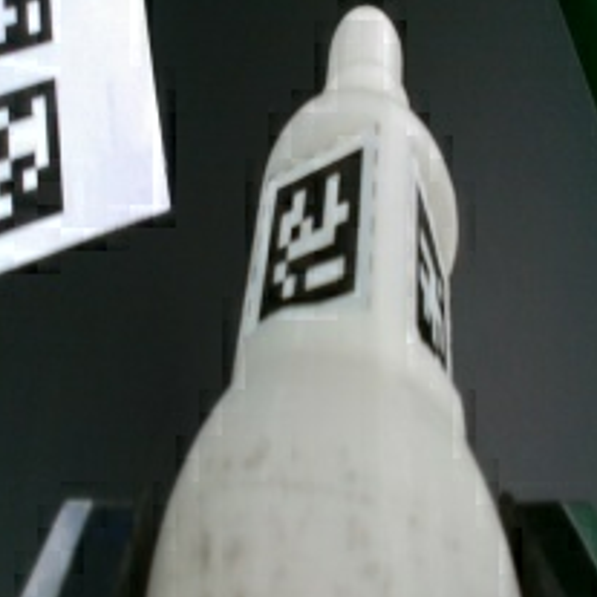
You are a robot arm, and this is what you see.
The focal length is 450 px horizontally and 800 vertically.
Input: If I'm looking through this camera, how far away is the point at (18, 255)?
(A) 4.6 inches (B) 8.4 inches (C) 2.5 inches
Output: B
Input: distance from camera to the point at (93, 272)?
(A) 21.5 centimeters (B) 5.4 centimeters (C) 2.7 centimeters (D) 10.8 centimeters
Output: A
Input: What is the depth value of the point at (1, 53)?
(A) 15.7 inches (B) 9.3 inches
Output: B
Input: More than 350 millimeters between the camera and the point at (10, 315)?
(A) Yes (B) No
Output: B
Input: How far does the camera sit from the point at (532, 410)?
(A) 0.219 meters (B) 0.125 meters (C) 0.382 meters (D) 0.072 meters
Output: A
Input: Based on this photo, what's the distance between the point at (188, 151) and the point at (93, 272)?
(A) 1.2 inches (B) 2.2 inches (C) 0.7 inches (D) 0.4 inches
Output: B
